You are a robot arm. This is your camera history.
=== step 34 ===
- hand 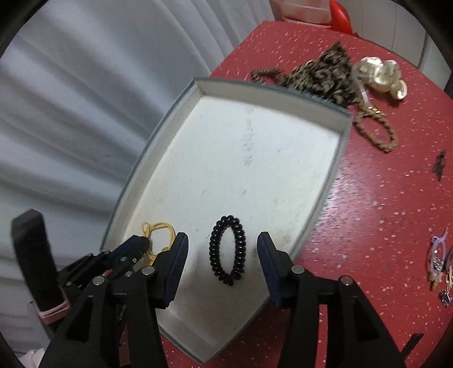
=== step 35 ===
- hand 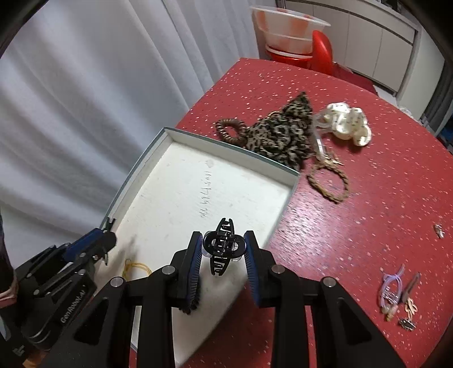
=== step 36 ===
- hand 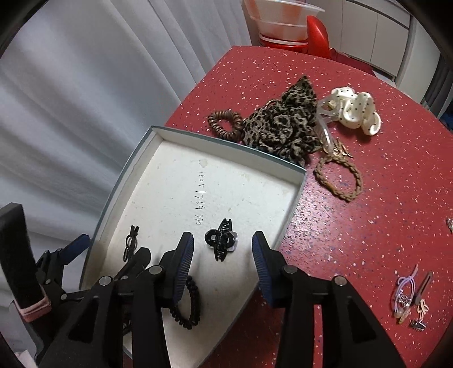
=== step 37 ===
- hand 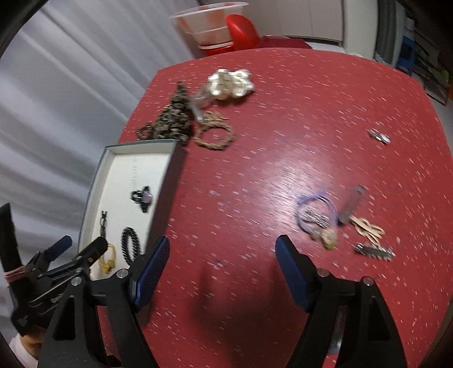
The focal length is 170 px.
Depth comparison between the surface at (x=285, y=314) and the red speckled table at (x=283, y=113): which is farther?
the red speckled table at (x=283, y=113)
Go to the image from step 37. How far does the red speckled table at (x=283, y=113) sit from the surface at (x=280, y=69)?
0.13 metres
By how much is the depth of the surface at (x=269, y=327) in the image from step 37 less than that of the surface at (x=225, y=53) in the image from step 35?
0.39 metres
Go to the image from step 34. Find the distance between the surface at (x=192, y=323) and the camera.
0.15 metres
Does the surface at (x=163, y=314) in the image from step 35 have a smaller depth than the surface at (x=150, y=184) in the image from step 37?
yes
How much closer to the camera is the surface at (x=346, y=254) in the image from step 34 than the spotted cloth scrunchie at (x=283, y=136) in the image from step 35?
0.07 metres
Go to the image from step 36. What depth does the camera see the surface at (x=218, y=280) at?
0.16 metres
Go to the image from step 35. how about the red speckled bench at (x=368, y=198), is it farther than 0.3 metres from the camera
no
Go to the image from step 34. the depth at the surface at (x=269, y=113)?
0.18 metres
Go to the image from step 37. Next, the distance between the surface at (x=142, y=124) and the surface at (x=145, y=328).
0.40 metres
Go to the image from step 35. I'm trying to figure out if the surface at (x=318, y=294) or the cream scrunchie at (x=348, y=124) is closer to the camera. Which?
the surface at (x=318, y=294)
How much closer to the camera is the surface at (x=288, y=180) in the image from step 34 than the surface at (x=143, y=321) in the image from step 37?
0.04 metres
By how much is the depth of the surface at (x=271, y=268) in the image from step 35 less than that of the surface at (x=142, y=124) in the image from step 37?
0.26 metres
